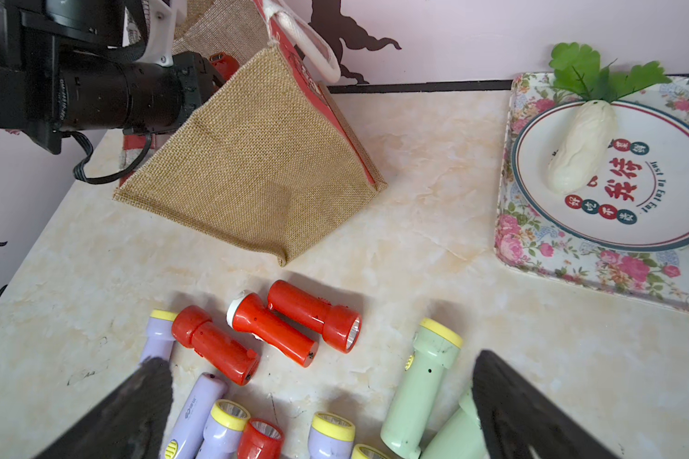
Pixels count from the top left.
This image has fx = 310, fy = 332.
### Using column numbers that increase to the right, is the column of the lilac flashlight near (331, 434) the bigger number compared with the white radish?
No.

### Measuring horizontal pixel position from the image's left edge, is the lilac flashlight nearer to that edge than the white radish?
Yes.

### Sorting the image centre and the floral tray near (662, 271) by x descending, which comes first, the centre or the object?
The object.

